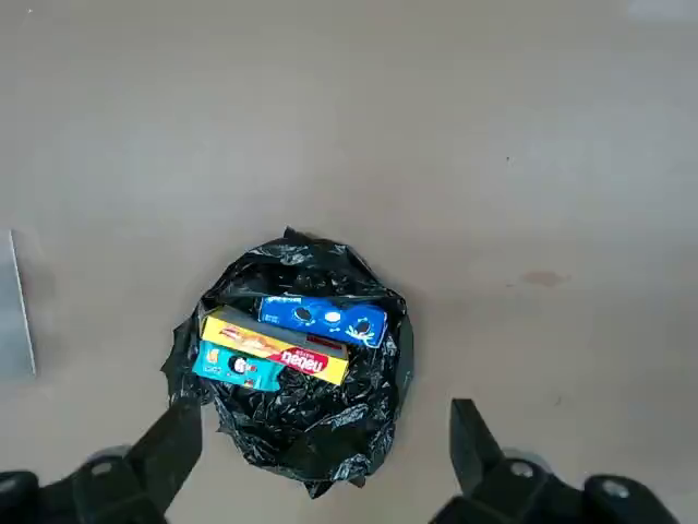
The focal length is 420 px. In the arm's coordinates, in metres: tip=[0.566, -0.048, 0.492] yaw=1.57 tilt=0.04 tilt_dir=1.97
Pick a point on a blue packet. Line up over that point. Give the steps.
Blue packet: pixel (360, 322)
Spot straight below the gripper: (339, 271)
Error right in the picture ≈ 0.029 m
Error up in the picture ≈ -0.075 m
Picture right, in the arm's axes = (cos(yaw), sin(yaw)) = (cos(1.57), sin(1.57)) = (0.001, 1.000)
Picture up, in the arm's axes = (-sin(yaw), cos(yaw)) = (-1.000, 0.001)
Move = error right × picture right + error up × picture up = 0.029 × (0.001, 1.000) + (-0.075) × (-1.000, 0.001) = (0.075, 0.029) m
New position = tip + move = (0.566, -0.048) + (0.075, 0.029) = (0.641, -0.019) m
Length of the move = √(0.075² + 0.029²) = 0.080 m
Lined up to begin with (within 0.02 m)? 0.080 ≥ 0.02, so no
